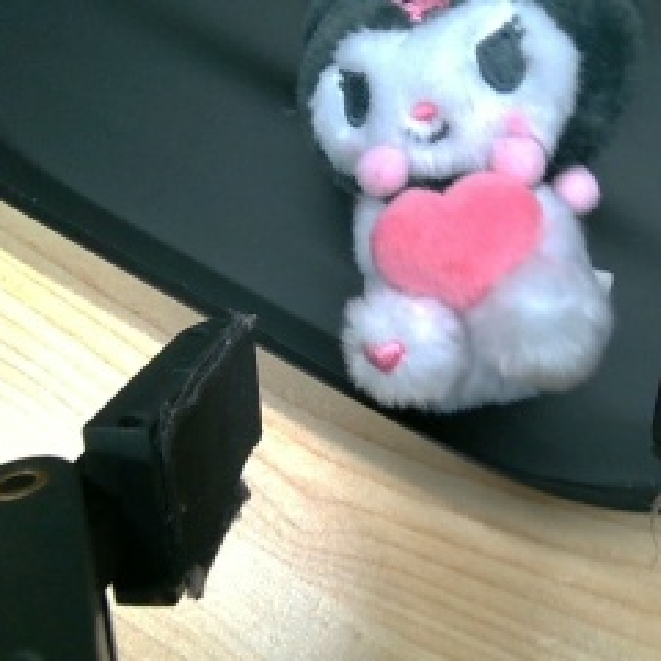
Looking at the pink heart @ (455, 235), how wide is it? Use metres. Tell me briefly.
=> I'd put it at 0.029 metres.
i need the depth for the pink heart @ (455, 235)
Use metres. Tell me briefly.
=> 0.110 metres from the camera.
